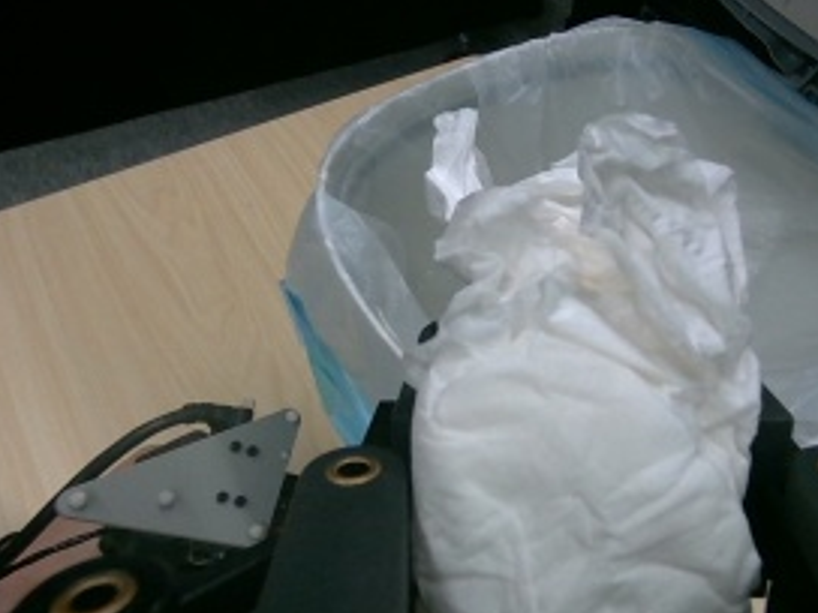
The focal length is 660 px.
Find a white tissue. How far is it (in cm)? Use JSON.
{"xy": [584, 377], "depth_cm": 7.6}
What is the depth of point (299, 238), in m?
0.222
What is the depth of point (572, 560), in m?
0.069
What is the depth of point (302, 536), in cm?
6.2
